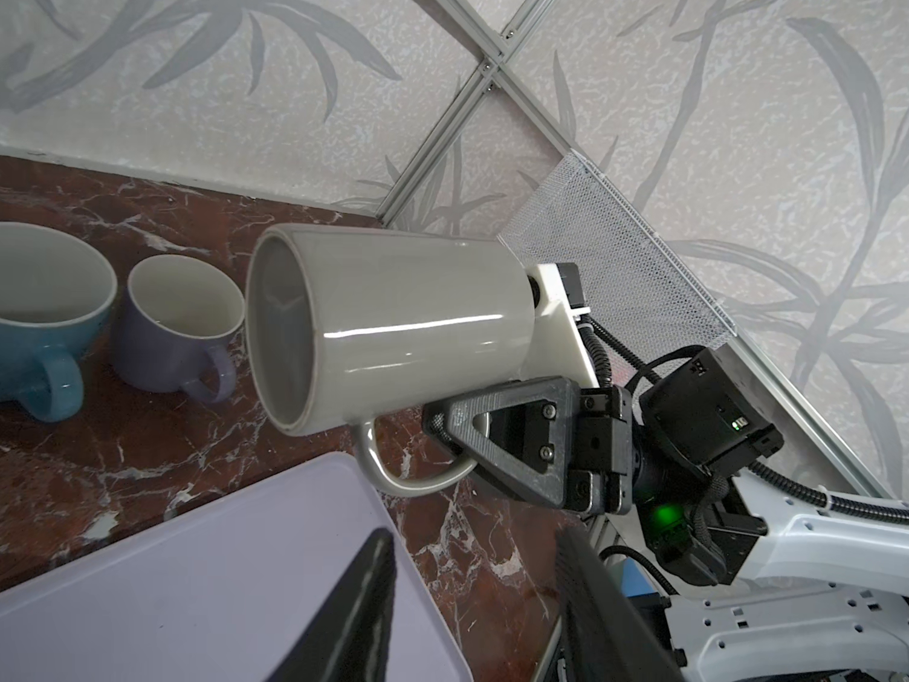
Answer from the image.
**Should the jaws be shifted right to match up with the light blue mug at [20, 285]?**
No

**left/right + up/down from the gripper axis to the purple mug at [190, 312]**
0.268 m to the left; 0.082 m down

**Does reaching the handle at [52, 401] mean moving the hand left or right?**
Left

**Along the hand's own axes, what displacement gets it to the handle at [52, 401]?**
0.255 m to the left; 0.065 m down; 0.142 m forward

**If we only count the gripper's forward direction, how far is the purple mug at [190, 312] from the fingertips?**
Approximately 0.290 m

